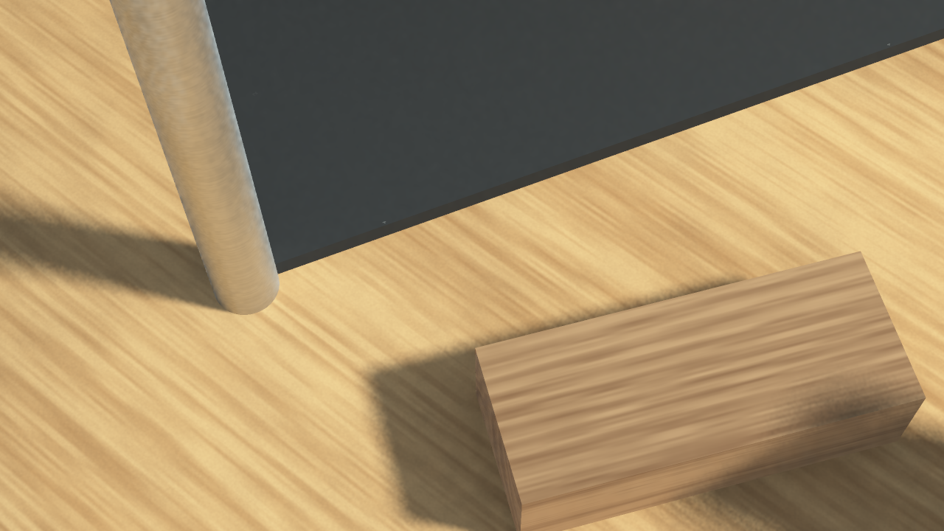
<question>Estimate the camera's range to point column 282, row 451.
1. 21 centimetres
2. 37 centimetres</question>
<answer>2</answer>
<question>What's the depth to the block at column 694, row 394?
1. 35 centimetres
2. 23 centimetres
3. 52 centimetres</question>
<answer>1</answer>
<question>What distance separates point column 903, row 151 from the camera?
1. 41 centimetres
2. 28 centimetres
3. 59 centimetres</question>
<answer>1</answer>
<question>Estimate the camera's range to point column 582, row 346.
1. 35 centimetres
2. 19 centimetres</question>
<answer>1</answer>
